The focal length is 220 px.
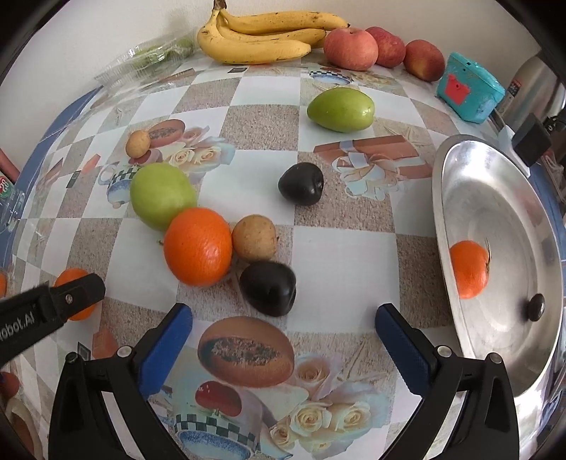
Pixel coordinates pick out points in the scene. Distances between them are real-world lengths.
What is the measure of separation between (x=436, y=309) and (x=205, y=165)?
18.8 centimetres

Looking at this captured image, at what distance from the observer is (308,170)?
118 millimetres

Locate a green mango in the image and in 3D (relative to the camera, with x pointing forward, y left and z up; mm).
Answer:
(161,194), at (102, 65, 26)

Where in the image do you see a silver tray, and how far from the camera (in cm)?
[460, 184], 13.6 cm

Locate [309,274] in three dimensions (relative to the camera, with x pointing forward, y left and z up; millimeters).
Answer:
(118, -15, -17)

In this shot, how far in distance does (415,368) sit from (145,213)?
15.0 cm

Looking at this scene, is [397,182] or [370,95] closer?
[397,182]

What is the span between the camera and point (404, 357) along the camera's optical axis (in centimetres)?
7.2

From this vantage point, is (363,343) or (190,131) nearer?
(363,343)

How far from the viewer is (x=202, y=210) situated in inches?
3.85

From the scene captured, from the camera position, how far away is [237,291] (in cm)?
11.6

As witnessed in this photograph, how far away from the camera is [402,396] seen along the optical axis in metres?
0.089

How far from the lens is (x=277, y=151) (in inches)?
5.91

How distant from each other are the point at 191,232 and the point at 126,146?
0.140m

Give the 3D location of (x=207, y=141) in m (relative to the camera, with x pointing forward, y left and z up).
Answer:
(0.157, 0.061, 0.083)

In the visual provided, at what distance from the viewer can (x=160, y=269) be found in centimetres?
12.1

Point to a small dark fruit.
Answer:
(536, 306)

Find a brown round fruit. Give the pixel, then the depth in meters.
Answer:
(254, 237), 0.101 meters

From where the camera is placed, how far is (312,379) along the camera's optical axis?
0.097 meters

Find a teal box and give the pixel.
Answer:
(468,86)

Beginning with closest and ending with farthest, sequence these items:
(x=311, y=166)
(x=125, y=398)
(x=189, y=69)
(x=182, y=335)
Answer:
1. (x=125, y=398)
2. (x=182, y=335)
3. (x=311, y=166)
4. (x=189, y=69)

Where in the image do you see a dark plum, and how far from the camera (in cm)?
(267,287), 9.3 cm

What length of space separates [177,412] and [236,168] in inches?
6.50
